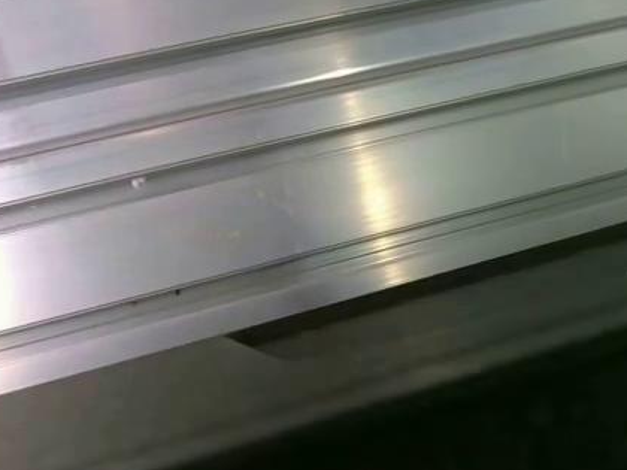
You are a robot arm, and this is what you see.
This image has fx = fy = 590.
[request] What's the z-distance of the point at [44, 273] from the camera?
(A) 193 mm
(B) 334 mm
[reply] A
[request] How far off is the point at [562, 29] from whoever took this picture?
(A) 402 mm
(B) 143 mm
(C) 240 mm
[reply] C
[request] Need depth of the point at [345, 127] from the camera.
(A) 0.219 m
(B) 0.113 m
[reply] A
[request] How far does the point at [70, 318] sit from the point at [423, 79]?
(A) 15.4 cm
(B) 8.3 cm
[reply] A
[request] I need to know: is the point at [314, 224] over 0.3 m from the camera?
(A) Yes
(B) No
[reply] B
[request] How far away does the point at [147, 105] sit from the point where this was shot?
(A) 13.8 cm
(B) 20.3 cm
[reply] B
